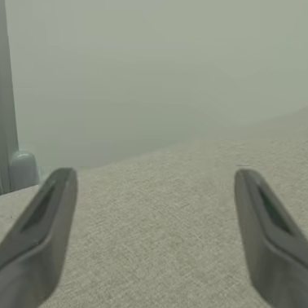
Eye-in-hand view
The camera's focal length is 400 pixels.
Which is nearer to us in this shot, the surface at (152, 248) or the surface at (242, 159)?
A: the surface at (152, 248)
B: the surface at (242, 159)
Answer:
A
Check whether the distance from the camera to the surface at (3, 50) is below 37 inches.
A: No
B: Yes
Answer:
B
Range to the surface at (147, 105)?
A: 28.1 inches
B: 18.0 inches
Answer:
A
